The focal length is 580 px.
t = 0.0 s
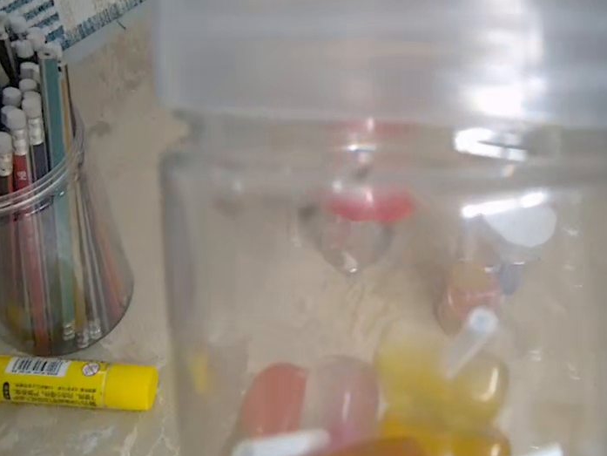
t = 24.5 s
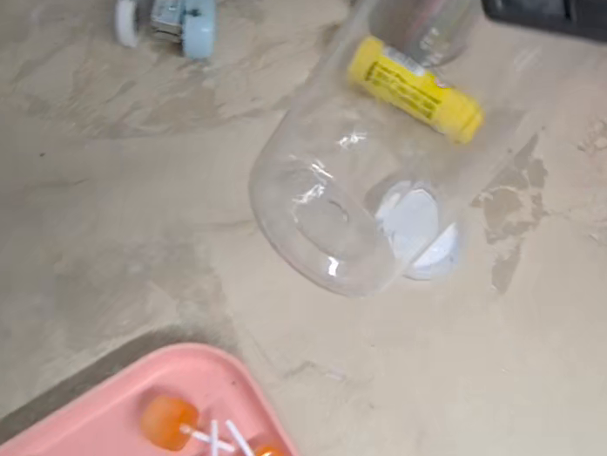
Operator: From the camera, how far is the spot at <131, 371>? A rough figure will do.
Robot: about 28 cm
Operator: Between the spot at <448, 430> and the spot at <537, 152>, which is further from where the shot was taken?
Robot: the spot at <537, 152>
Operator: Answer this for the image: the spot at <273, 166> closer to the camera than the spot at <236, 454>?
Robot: no
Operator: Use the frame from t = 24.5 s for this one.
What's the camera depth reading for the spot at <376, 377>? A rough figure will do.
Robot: about 30 cm
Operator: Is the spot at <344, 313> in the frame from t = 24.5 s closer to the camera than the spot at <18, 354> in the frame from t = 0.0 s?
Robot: yes
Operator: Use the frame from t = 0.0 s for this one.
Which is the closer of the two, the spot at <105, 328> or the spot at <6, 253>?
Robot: the spot at <6, 253>
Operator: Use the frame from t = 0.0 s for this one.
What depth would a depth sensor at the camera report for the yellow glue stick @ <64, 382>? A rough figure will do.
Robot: about 37 cm
